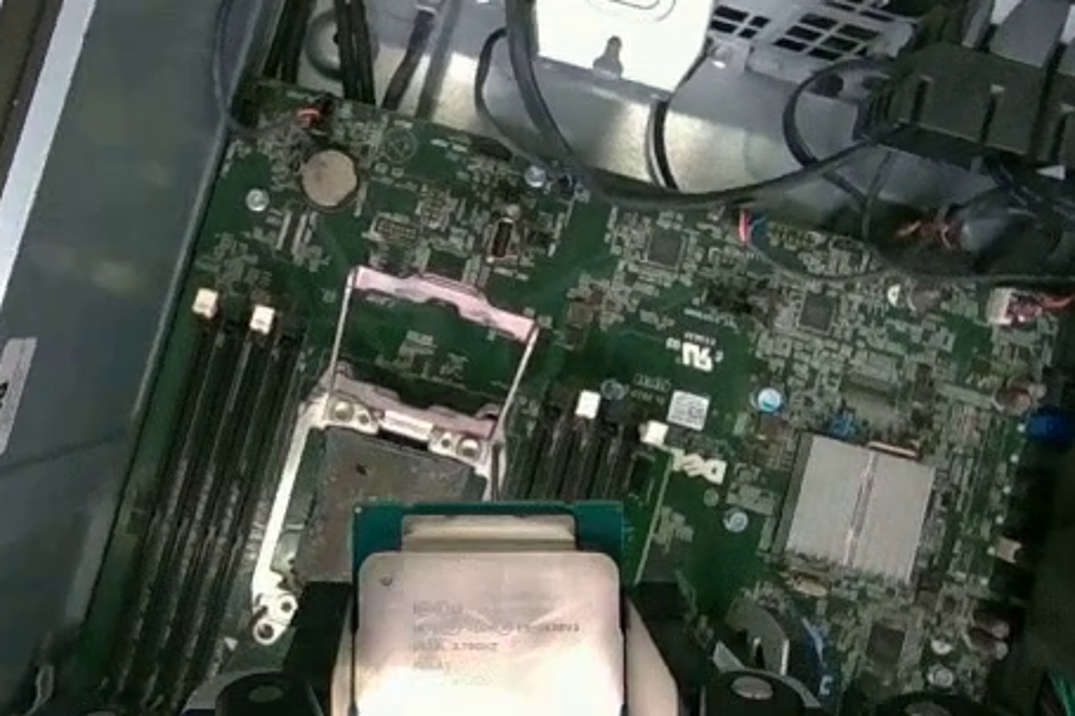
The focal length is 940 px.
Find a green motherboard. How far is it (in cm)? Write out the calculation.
Position in the image: (806, 440)
Edge pixels: (159, 378), (984, 611)
Apparent span = √((984 − 159)² + (611 − 378)²) = 857 px
Real span ≈ 30.2 cm
Distance = focal length × real span ÷ apparent span = 940 × 30.2 ÷ 857 = 33.1 cm
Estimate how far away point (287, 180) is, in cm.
34.0
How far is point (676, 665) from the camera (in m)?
0.123
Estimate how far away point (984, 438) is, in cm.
32.9
